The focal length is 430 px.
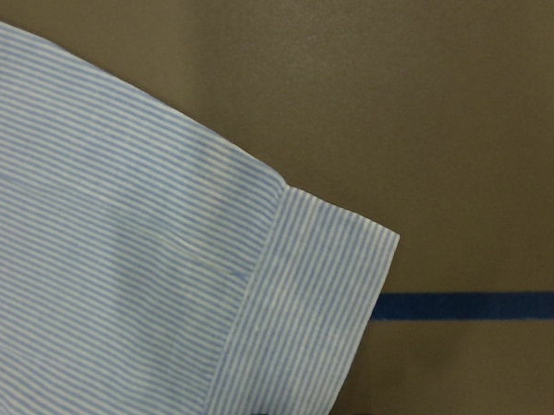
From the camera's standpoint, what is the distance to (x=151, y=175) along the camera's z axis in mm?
158

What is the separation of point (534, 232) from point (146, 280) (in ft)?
0.45

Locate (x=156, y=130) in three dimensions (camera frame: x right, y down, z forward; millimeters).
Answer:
(-44, -28, 158)

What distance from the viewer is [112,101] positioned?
0.521 ft

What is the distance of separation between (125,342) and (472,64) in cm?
15.8

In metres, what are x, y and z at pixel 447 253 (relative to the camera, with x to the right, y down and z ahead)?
(0.060, 0.016, 0.152)

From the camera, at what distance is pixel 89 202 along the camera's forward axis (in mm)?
159

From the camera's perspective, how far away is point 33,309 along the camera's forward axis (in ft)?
0.53

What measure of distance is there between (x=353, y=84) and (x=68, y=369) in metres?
0.15

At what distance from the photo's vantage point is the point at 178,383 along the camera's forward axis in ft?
0.50

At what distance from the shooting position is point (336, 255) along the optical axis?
15.0 centimetres

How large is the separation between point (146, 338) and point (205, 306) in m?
0.03

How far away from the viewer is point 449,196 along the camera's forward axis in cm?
15.2

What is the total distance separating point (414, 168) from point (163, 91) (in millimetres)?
95

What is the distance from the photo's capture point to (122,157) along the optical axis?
159 mm

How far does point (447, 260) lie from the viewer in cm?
15.2

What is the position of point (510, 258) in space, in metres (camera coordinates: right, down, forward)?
(0.082, 0.018, 0.151)

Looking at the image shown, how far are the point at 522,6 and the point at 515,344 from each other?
11.8 cm
